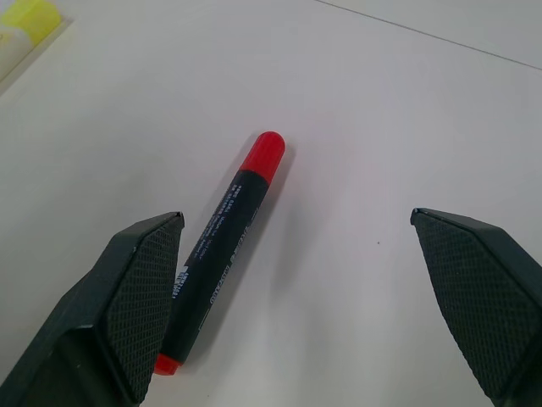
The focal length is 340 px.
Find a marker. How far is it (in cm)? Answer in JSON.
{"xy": [224, 245], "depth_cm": 15.1}
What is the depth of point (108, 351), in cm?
5.7
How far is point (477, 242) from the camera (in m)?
0.07
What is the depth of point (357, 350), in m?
0.14
